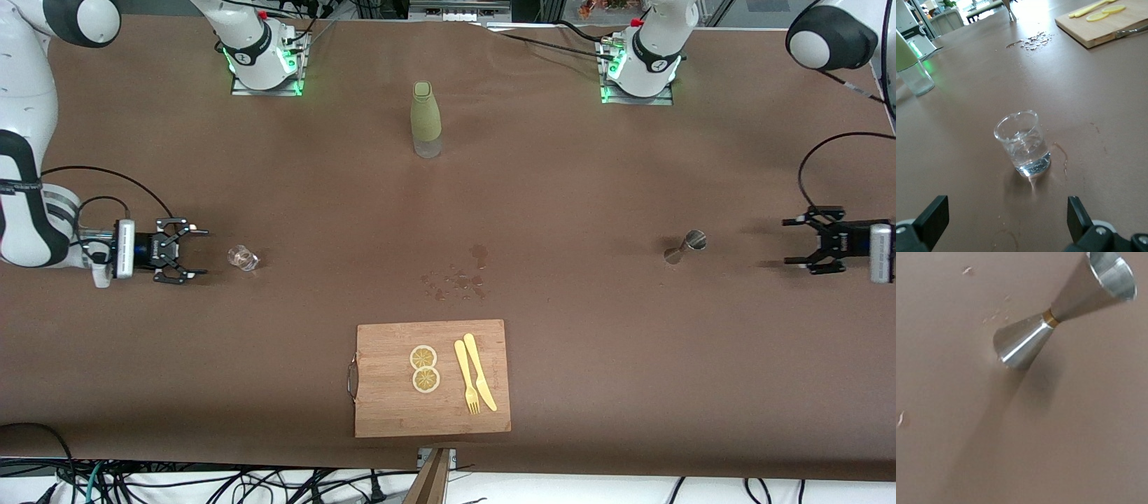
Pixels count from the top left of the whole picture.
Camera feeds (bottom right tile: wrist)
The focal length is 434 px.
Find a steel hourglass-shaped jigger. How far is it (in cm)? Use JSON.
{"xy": [1064, 305], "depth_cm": 31.4}
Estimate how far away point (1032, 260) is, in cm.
44.9
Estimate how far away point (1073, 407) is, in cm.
38.3
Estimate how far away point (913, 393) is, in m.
0.29
